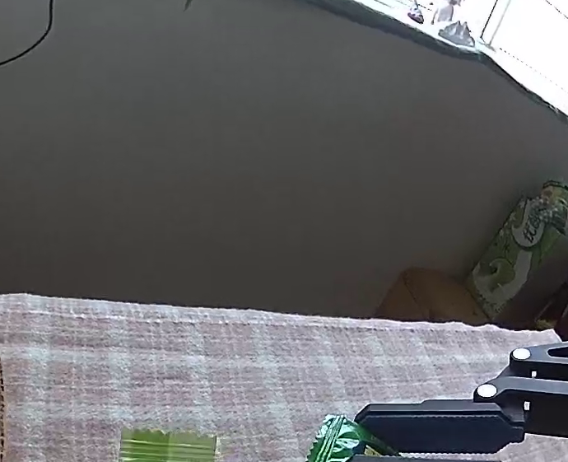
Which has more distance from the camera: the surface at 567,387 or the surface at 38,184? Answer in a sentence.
The surface at 38,184 is further away.
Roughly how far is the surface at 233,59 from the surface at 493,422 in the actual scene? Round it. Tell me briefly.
Somewhere around 57 cm.
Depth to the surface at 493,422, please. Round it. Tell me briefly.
Roughly 15 cm from the viewpoint.
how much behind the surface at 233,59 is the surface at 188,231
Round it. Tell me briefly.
Roughly 13 cm.
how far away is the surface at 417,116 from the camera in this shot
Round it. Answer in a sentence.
I'd say 77 cm.
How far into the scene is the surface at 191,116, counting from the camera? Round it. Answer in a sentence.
I'd say 65 cm.
